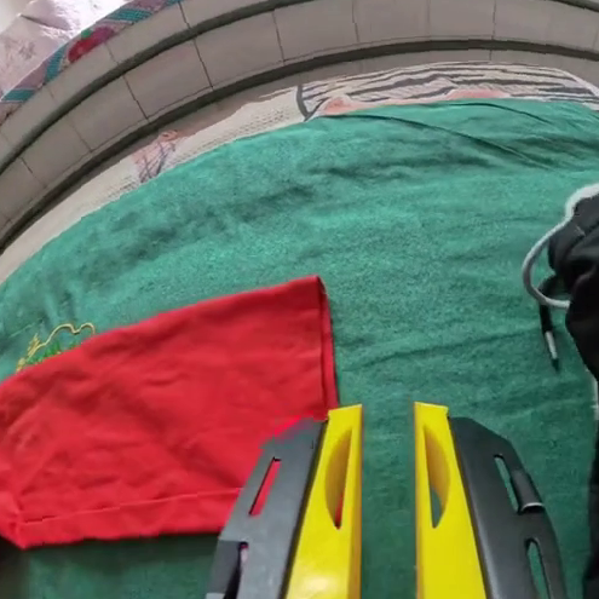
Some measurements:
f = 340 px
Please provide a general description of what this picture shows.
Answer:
A gripper with yellow and black jaws is positioned above a green cloth surface on which a folded red garment lies at the left and a black fabric item with a pale drawstring lies at the right.
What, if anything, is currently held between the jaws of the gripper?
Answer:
Nothing; the jaws are open.
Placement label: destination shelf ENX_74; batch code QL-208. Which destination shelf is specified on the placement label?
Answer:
Shelf ENX_74
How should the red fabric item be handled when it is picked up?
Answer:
Pinch a folded edge gently and lift it slowly so that it does not unfold.
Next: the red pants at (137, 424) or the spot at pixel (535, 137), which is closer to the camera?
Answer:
The red pants at (137, 424) sits closer.
